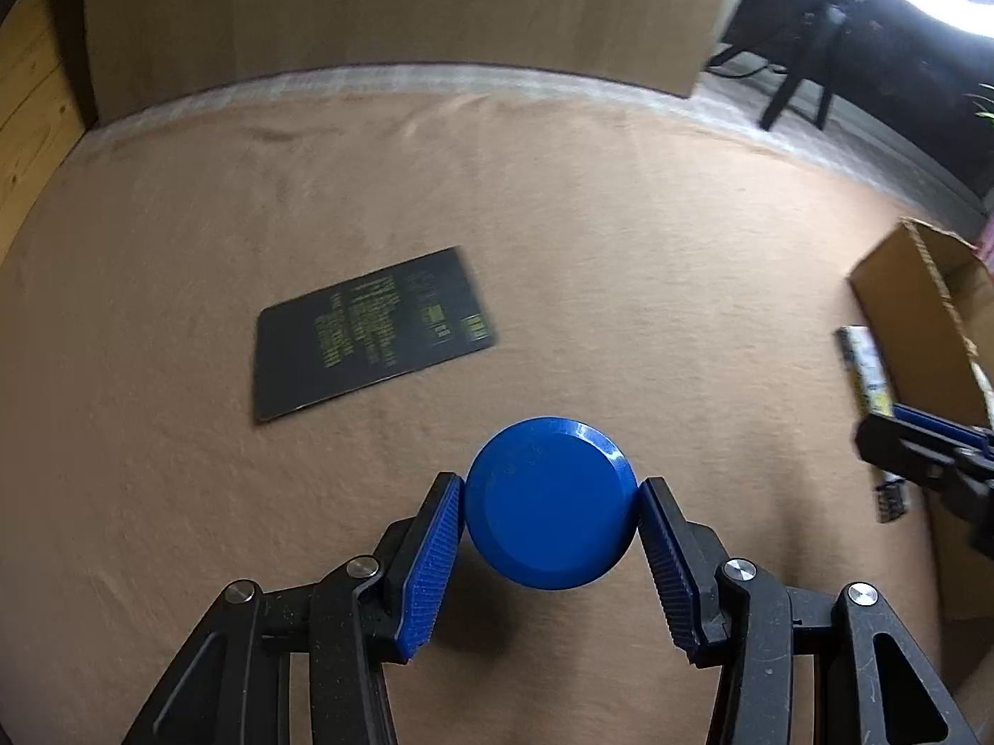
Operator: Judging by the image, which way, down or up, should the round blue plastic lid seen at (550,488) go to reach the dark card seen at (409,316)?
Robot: up
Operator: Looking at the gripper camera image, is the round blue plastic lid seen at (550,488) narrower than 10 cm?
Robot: Yes.
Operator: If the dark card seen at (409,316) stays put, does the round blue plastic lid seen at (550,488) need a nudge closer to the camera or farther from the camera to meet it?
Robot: farther
